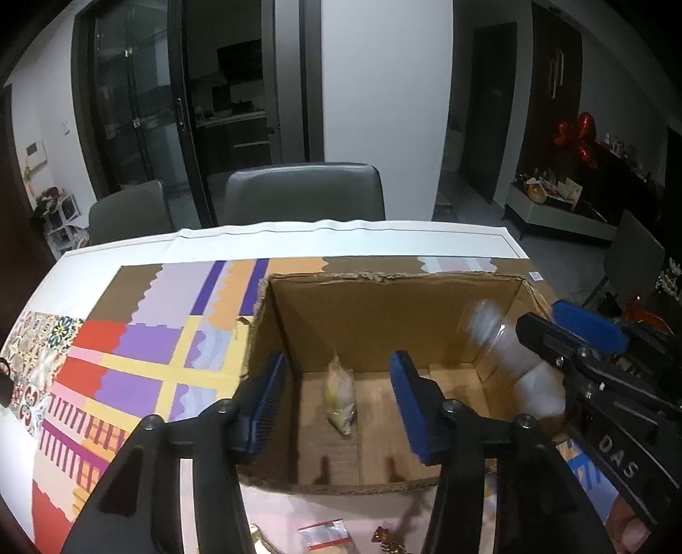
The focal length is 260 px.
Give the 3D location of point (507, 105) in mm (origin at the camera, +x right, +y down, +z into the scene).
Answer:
(1633, -1781, 1649)

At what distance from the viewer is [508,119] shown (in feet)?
5.588

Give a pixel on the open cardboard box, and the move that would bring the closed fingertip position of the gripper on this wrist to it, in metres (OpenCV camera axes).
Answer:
(383, 298), offset (0.037, -0.028, 0.077)

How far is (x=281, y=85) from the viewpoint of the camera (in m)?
1.011

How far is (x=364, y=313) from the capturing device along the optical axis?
0.721 feet

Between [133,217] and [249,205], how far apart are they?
0.419 meters

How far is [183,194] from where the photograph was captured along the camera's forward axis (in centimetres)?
134.5

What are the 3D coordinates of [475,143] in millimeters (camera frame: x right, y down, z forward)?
(1634, -1736, 2452)

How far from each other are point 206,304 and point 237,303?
5.6 centimetres

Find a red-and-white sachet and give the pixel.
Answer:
[325,532]

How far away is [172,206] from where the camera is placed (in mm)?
1392

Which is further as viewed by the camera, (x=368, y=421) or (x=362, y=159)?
(x=362, y=159)

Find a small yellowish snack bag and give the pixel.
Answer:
(339, 399)

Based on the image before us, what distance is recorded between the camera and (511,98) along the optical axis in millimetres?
1545

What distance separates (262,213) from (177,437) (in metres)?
0.563

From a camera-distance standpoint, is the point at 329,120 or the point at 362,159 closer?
the point at 329,120

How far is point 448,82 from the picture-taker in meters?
0.844

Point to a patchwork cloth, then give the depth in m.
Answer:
[141,341], 0.322 m

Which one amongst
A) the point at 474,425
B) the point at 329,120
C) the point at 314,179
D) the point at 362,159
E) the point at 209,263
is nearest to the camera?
the point at 474,425

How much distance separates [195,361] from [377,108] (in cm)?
118.4

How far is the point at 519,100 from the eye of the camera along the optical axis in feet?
4.684
